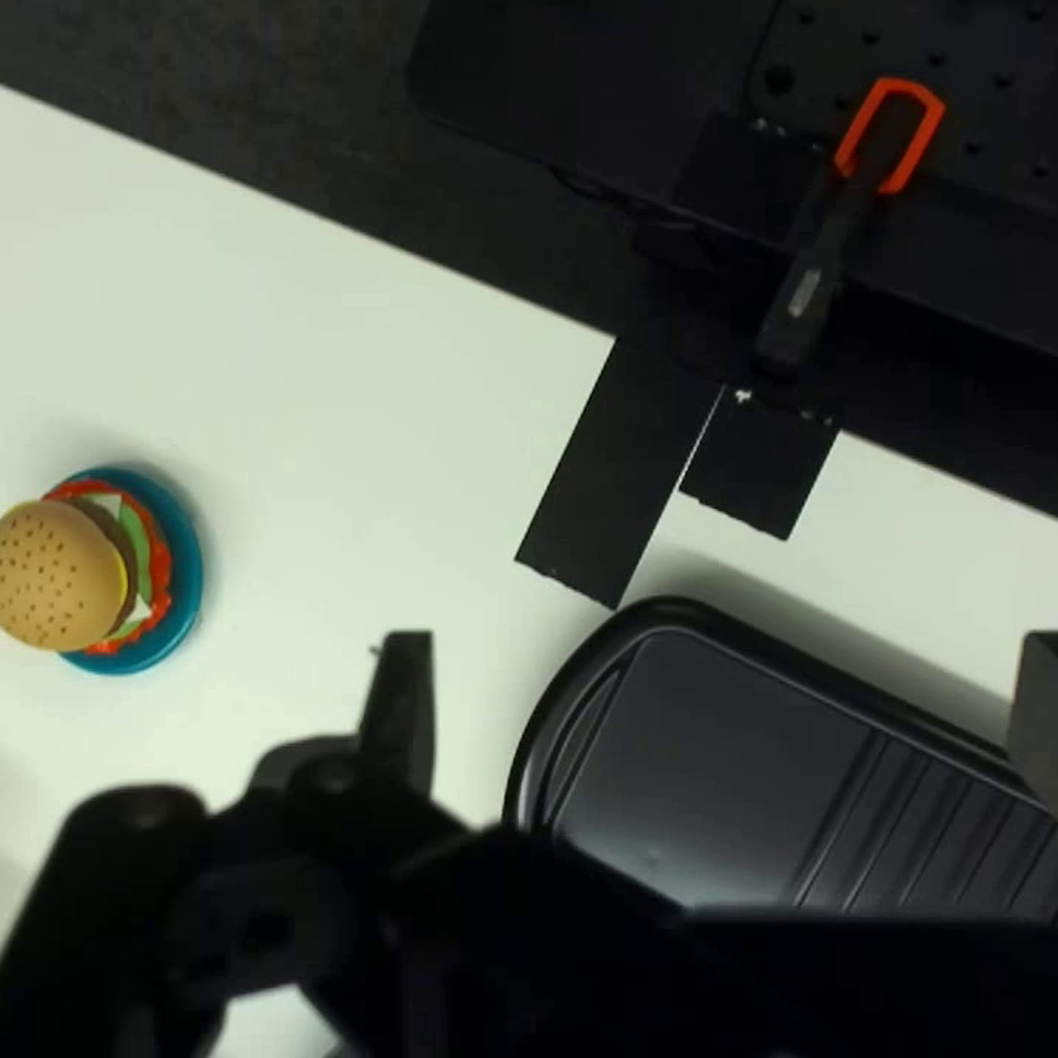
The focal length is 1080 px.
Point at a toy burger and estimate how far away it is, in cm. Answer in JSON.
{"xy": [91, 578], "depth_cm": 47.3}
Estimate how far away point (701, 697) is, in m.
0.457
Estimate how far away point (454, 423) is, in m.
0.491
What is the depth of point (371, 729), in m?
0.128
